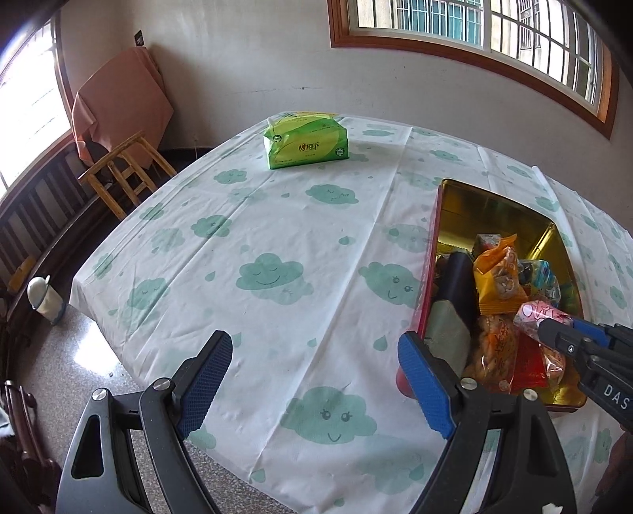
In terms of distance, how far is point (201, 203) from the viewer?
33.7 centimetres

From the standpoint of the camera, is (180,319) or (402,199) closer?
(180,319)

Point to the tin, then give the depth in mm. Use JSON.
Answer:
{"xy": [495, 206], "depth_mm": 235}

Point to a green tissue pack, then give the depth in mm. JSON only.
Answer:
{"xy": [307, 144], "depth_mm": 349}

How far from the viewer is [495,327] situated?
14.4cm

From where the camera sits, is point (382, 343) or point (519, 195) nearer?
point (382, 343)

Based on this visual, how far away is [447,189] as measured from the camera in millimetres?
249

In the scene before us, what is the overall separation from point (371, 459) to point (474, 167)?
47.9cm

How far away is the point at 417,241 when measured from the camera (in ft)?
0.829

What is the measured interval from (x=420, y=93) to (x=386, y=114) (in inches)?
8.71

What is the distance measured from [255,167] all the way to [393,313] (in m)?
0.330

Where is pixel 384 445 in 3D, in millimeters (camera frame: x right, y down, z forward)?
(49, 124, 134)

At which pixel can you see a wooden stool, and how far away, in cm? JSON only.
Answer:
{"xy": [123, 174], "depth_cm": 75.5}

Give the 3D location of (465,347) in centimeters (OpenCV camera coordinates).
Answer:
(11.4, 5.9, 15.3)

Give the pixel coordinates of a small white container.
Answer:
[44, 299]

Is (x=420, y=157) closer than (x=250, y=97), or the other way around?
(x=420, y=157)

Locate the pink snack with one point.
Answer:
[538, 314]

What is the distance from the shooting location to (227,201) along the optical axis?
0.329 m

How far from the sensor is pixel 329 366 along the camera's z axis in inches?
7.00

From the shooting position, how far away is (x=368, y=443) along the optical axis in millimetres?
137

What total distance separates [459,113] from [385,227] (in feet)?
3.492

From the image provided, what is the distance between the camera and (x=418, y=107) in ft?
2.991
